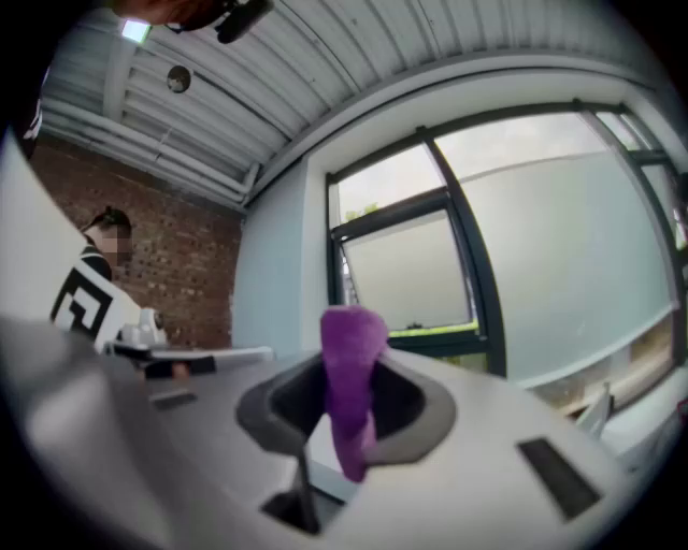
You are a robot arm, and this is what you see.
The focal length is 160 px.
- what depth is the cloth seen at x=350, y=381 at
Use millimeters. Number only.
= 80
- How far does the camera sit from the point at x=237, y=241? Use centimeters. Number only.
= 144
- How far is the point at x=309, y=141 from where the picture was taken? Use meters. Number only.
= 1.02
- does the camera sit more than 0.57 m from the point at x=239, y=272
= yes
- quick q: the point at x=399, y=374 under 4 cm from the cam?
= no
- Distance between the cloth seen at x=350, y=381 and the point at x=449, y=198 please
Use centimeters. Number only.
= 92
